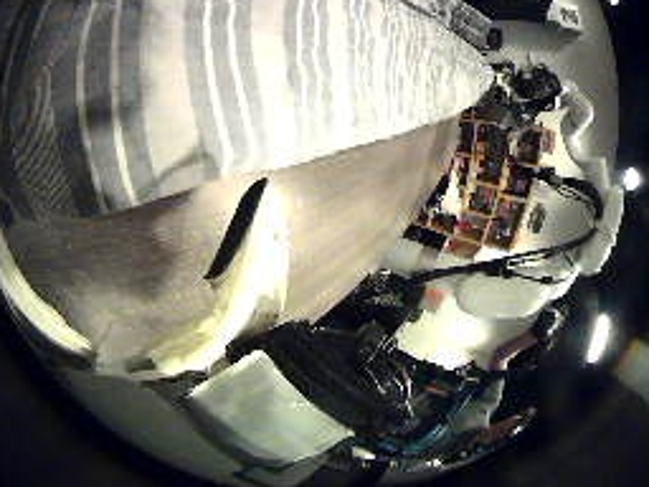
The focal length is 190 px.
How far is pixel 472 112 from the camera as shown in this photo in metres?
1.41

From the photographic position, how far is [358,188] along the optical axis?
0.692 feet

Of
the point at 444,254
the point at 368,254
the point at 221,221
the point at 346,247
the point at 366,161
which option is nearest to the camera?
the point at 221,221

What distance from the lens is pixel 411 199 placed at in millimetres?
373

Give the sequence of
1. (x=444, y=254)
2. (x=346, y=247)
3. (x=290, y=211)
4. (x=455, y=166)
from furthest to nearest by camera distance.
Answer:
(x=455, y=166) > (x=444, y=254) > (x=346, y=247) > (x=290, y=211)

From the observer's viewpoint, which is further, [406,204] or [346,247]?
[406,204]

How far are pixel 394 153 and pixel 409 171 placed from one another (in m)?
0.09

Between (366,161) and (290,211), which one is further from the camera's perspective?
(366,161)

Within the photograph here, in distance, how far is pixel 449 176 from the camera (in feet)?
4.83

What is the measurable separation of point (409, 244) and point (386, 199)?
0.819ft

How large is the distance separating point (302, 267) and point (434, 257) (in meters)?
0.36

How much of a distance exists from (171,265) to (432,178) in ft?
1.79

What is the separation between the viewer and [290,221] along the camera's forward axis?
161mm

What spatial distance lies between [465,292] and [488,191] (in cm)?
225.4

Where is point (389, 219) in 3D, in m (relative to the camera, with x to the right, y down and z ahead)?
(0.106, -0.035, 0.317)

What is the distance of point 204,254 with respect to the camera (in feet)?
0.40

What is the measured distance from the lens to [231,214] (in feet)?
0.40

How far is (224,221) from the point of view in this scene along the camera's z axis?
12.0cm

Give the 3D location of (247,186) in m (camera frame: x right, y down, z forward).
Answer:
(-0.051, -0.034, 0.117)

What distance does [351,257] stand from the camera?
0.27 m

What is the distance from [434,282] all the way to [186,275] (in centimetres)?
48.2

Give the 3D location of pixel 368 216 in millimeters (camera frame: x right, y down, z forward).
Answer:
(59, -33, 258)
